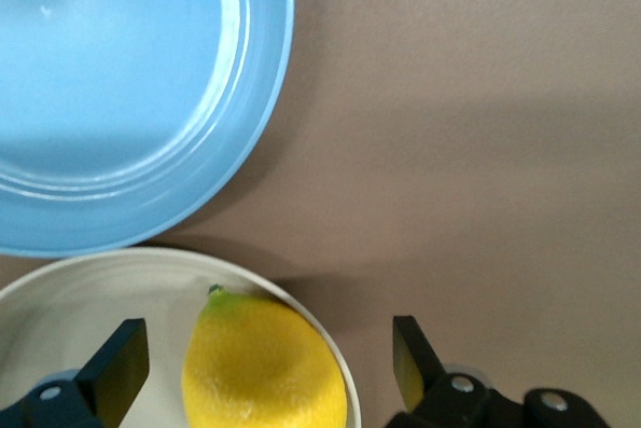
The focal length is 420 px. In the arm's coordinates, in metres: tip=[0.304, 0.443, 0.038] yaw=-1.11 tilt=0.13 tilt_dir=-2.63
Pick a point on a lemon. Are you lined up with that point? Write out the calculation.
Lemon: pixel (264, 369)
Where the gripper would land: (273, 290)
Error right in the image ≈ -0.003 m
Error up in the image ≈ -0.020 m
Image right, in the arm's axes = (cos(yaw), sin(yaw)) = (cos(-1.11), sin(-1.11)) = (0.445, -0.896)
Image up, in the arm's axes = (-sin(yaw), cos(yaw)) = (0.896, 0.445)
Move = error right × image right + error up × image up = -0.003 × (0.445, -0.896) + (-0.020) × (0.896, 0.445) = (-0.019, -0.006) m
New position = tip + move = (0.304, 0.443) + (-0.019, -0.006) = (0.285, 0.437) m
Distance to move = √((-0.019)² + (-0.006)²) = 0.01992 m
Lined up (within 0.02 m)? 0.01992 < 0.02, so yes
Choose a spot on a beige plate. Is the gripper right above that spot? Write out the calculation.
Beige plate: pixel (49, 327)
Where the gripper would land: (273, 290)
Error right in the image ≈ -0.114 m
Error up in the image ≈ -0.027 m
Image right, in the arm's axes = (cos(yaw), sin(yaw)) = (cos(-1.11), sin(-1.11)) = (0.445, -0.896)
Image up, in the arm's axes = (-sin(yaw), cos(yaw)) = (0.896, 0.445)
Move = error right × image right + error up × image up = -0.114 × (0.445, -0.896) + (-0.027) × (0.896, 0.445) = (-0.075, 0.090) m
New position = tip + move = (0.304, 0.443) + (-0.075, 0.090) = (0.229, 0.533) m
Distance to move = √((-0.075)² + 0.090²) = 0.117 m
Lined up (within 0.02 m)? 0.117 ≥ 0.02, so no
